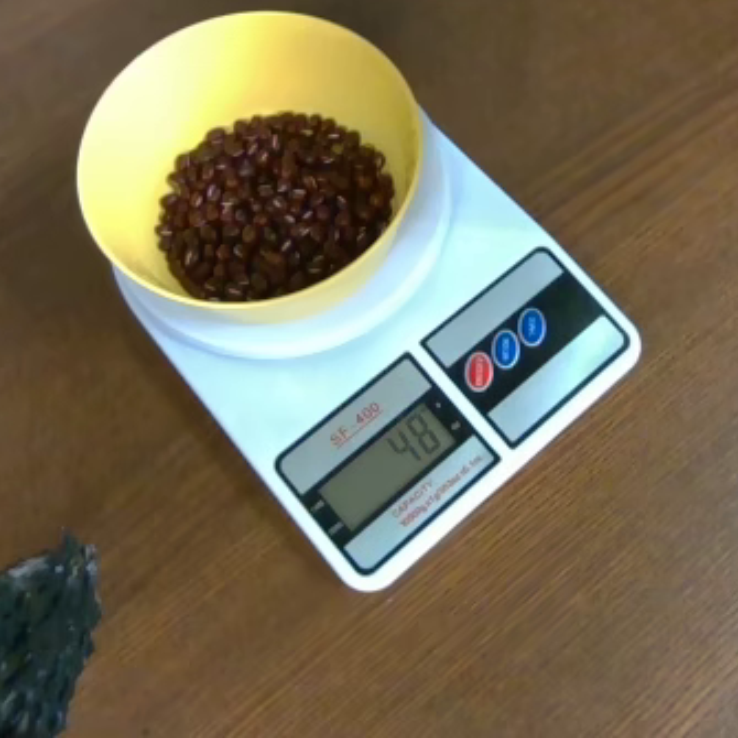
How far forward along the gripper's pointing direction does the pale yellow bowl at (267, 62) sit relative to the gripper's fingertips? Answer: 23.0 cm
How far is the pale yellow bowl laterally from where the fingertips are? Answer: 6.7 cm left
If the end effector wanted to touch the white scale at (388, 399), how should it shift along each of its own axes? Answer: 1.9 cm left, then 7.1 cm down, then 17.0 cm forward
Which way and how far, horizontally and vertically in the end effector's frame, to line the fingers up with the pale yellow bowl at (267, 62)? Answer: 6.7 cm left, then 4.8 cm up
